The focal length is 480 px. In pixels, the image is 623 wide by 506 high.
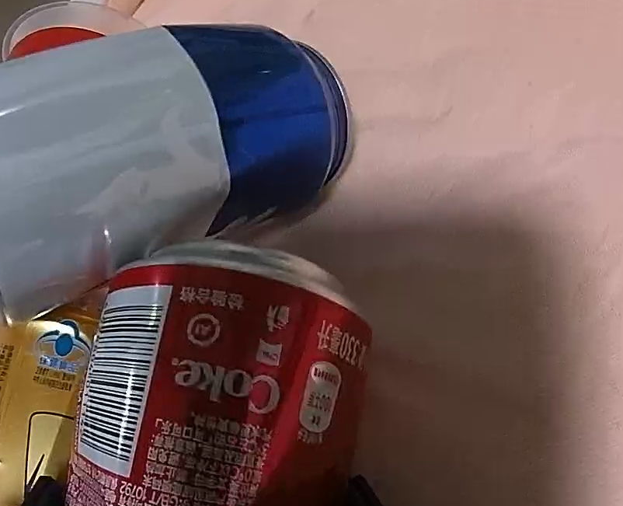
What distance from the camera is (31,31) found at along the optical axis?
0.17 meters

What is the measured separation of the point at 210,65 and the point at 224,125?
1.6cm

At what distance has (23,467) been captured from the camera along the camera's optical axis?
0.317 feet

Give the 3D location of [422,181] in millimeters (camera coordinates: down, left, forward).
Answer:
(-22, -34, 143)

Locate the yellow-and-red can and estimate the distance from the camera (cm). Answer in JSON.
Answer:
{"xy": [13, 424], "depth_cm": 10.1}

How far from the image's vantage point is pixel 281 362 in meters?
0.08

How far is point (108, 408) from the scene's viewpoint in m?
0.08

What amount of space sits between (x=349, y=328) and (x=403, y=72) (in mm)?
109

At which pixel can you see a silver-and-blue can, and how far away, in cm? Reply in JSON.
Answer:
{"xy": [122, 160], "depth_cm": 8.6}

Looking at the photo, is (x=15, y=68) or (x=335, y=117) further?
(x=335, y=117)

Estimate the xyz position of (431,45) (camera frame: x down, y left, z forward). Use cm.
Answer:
(-7.7, -4.7, 16.2)

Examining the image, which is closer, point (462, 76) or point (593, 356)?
point (593, 356)

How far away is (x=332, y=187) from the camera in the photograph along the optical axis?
0.521 ft

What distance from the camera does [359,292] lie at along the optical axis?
138 mm

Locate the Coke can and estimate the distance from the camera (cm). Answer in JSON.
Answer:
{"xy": [215, 494], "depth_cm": 7.3}

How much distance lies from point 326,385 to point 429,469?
0.139 ft

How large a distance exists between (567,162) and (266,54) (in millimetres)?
86

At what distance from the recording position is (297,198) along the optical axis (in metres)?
0.13

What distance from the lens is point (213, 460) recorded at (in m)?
0.07

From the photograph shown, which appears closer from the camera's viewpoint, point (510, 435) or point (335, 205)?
point (510, 435)
